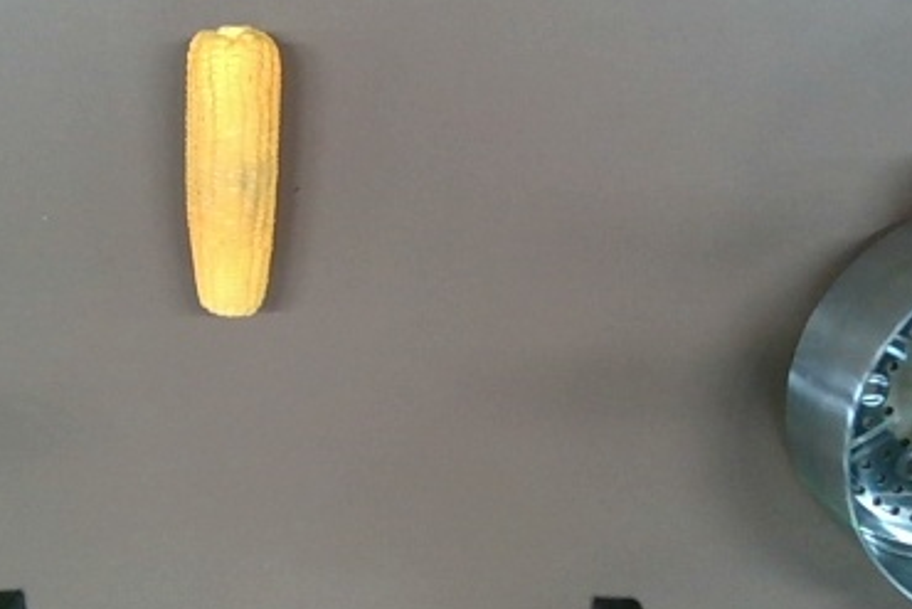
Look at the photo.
1. What would a ruler say the corn is, lengthwise?
~0.156 metres
2. Could a parallel gripper set to 0.02 metres close around the corn?
no
3. Need depth of the corn from the camera.
~0.499 metres
